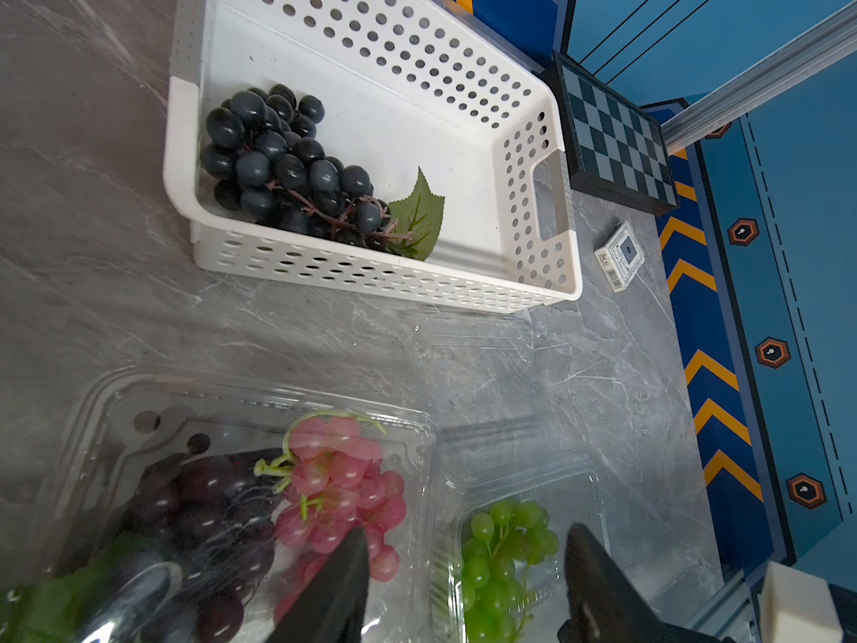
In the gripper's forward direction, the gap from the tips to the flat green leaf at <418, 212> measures 0.24 m.
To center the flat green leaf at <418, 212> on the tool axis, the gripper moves 0.04 m left and 0.03 m up.
